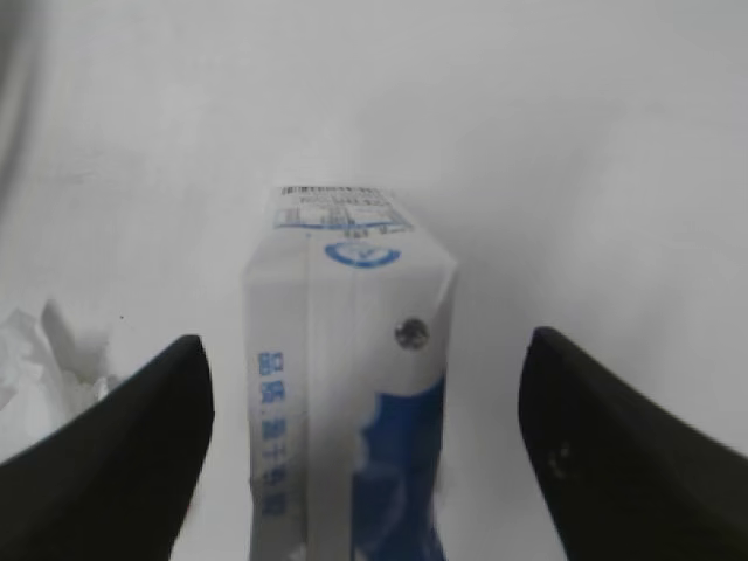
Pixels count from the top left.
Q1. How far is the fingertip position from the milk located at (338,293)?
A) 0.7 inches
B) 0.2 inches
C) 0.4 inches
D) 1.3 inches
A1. D

